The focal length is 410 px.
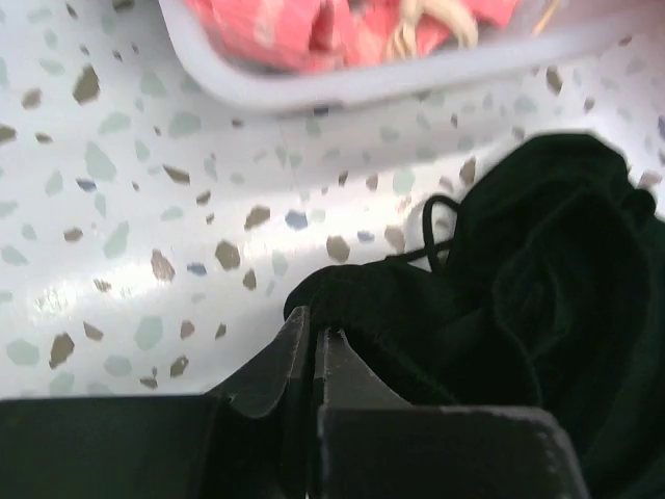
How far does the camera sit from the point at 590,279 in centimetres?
26.6

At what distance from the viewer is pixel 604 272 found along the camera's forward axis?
0.863 feet

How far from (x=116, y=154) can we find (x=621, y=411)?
13.61 inches

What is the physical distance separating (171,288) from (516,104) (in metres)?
0.28

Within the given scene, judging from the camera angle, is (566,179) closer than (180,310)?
No

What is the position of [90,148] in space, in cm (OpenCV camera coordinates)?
(-15.5, -6.5, 25.0)

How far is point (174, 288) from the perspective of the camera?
251 millimetres

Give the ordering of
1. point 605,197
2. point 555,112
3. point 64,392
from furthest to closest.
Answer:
point 555,112
point 605,197
point 64,392

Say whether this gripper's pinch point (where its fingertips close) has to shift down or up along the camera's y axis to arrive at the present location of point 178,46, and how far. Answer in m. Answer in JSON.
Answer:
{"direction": "up", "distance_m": 0.107}

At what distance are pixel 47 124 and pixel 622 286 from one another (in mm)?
374

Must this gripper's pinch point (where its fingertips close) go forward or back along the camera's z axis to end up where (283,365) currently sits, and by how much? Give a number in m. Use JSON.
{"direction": "back", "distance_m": 0.057}

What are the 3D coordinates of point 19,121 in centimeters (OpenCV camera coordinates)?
(-19.5, -8.0, 24.4)

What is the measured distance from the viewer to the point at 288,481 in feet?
0.21

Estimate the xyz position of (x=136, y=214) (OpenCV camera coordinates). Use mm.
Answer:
(-126, -24, 251)

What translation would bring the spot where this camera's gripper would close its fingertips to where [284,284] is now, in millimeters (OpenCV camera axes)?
(-27, -4, 114)

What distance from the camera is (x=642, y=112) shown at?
1.053ft

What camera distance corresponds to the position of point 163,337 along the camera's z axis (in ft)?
0.81

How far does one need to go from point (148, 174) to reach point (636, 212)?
0.34m

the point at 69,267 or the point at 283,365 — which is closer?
the point at 283,365

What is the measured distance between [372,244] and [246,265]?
8.4 cm

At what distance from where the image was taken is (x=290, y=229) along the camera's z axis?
26.6 centimetres

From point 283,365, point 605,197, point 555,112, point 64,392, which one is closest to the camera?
point 283,365

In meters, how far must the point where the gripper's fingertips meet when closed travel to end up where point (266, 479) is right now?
0.09

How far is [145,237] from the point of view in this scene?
25.1cm

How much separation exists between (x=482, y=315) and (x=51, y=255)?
10.28 inches

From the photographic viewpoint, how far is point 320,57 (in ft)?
0.63
